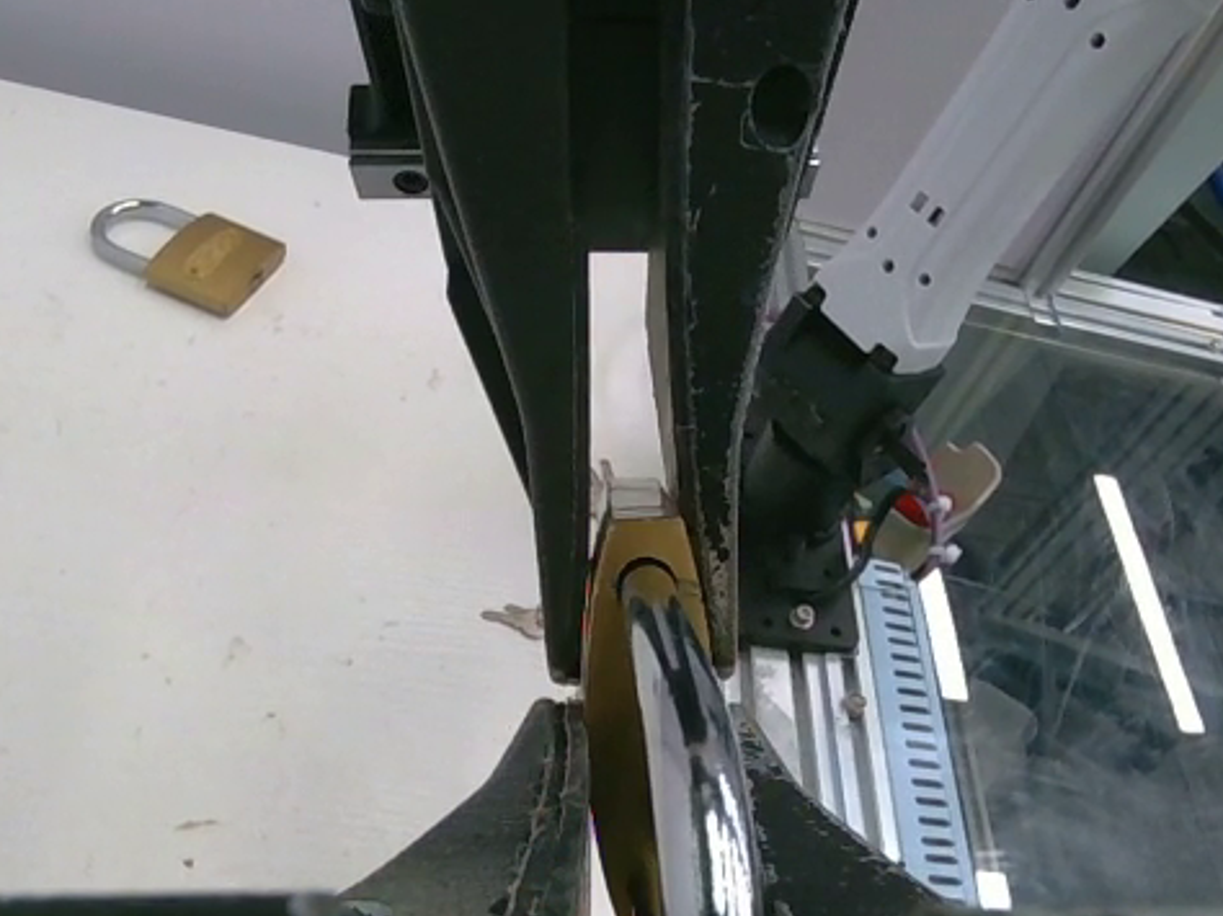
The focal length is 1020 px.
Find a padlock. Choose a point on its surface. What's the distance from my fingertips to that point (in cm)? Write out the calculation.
Where the fingertips would meet: at (659, 726), depth ≈ 14.9 cm
Padlock: at (212, 264), depth ≈ 58.2 cm
Forward = object depth - fingertip depth = 58.2 - 14.9 = 43.3 cm
Right of the fingertips ≈ -25.9 cm
Down from the fingertips ≈ -21.4 cm
Straight-line distance = √(forward² + right² + down²) = √(43.3² + (-25.9)² + (-21.4)²) = 54.8 cm
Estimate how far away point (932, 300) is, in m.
0.454
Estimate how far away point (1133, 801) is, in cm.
55.8
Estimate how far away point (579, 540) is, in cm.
14.2
